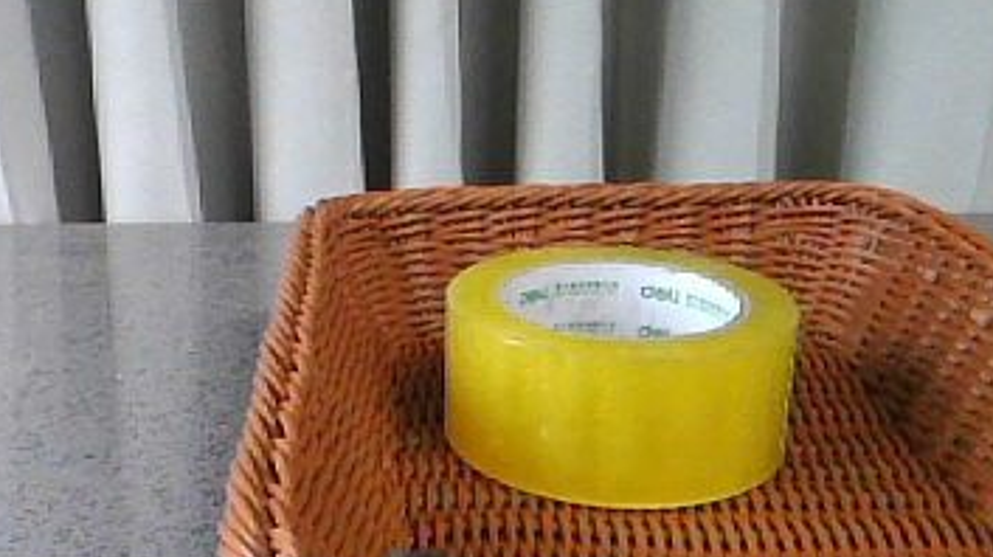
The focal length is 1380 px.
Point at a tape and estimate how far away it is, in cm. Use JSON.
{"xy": [620, 375], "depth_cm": 39.7}
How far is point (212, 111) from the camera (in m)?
0.784
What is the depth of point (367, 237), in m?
0.546
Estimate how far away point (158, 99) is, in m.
0.758
